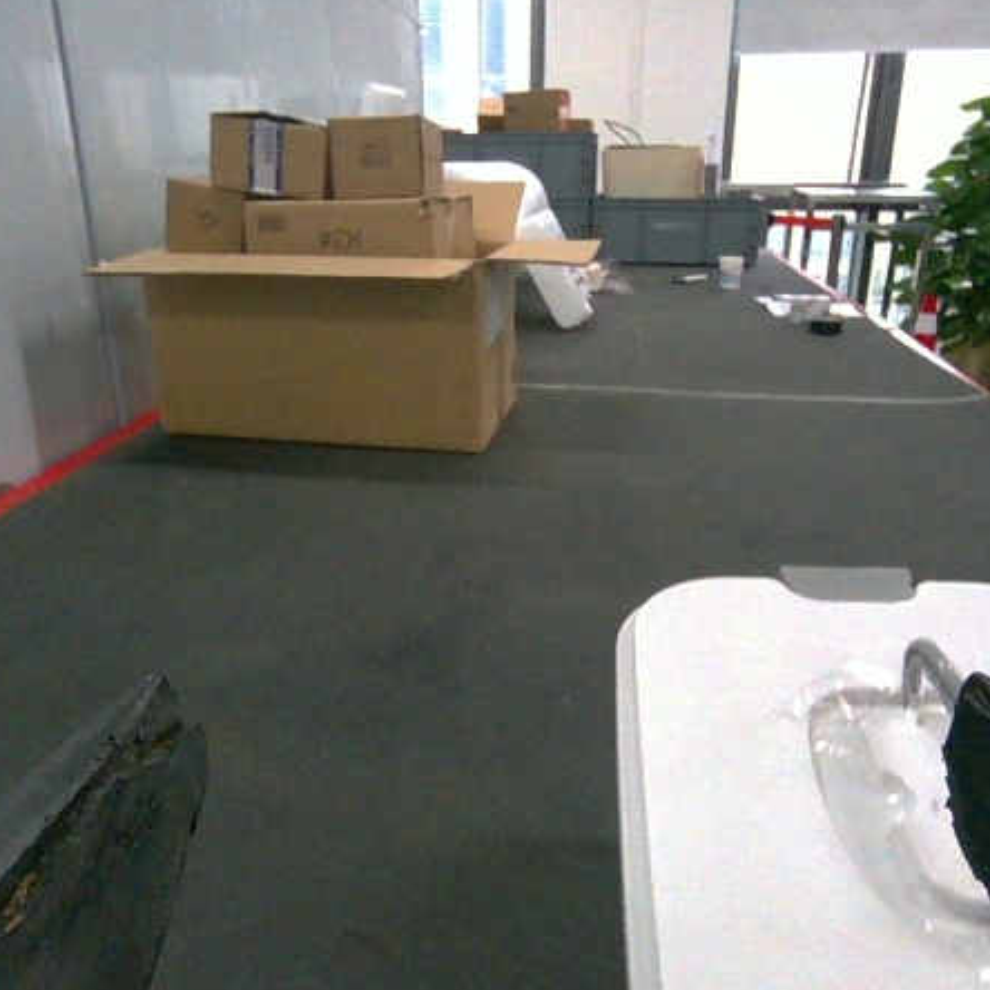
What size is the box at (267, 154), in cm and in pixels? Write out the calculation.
Actual span ≈ 14.8 cm
Edges: (210, 154), (326, 154)
Span in the image = 326 − 210 = 116 px
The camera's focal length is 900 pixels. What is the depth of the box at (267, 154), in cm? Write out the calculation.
Distance from the camera = focal length × actual span ÷ span in the image = 900 × 14.8 ÷ 116 = 114.8 cm
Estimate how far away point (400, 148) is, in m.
1.153
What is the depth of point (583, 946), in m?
0.457
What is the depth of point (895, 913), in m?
0.277
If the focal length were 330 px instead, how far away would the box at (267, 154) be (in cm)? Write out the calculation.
Distance from the camera = focal length × actual span ÷ span in the image = 330 × 14.8 ÷ 116 = 42.1 cm
